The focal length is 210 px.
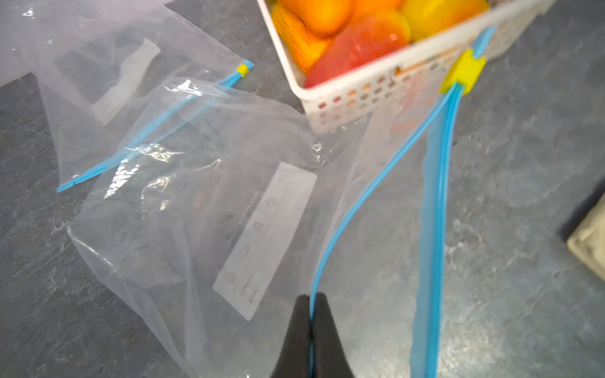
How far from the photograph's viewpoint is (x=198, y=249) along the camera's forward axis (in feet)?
0.80

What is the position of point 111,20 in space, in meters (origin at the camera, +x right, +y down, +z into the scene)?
(-0.347, -0.279, 0.380)

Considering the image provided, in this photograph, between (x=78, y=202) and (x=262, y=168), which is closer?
(x=262, y=168)

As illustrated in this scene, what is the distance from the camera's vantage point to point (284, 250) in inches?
8.98

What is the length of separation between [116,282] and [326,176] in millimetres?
275

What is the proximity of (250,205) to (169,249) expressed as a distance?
0.11 m

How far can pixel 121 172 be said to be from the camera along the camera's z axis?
288mm

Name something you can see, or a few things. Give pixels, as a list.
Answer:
- yellow slider [463, 74]
- clear zip-top bag [228, 212]

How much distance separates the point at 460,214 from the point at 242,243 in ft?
0.75

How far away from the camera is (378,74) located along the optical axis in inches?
7.29

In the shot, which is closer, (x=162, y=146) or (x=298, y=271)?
(x=298, y=271)

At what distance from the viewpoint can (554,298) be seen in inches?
7.11

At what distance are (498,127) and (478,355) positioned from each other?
0.21 metres

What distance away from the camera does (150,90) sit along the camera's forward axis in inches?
12.72

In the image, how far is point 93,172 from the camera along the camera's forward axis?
0.30 m

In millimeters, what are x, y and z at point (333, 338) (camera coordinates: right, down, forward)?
(9, 47, 70)

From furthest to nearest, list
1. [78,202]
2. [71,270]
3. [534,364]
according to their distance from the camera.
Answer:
[78,202] > [71,270] > [534,364]

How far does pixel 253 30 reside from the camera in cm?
32.4
